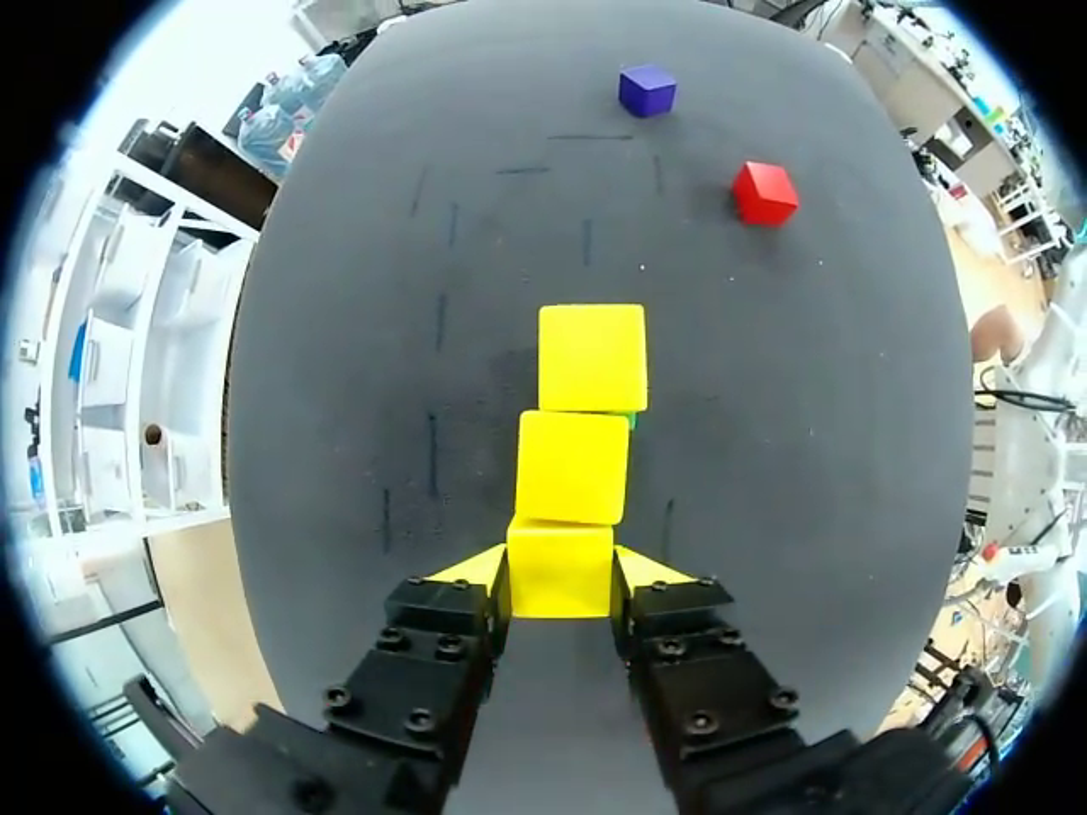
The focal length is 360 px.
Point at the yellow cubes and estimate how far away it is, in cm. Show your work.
Position in the image: (591, 357)
Endpoints: (539, 359), (646, 359)
Apparent span = 646 − 539 = 107 px
True span ≈ 3.0 cm
Distance = focal length × true span / apparent span = 360 × 3.0 / 107 = 10.1 cm
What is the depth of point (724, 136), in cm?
18.5
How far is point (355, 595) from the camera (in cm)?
19.4
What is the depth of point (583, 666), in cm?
18.1
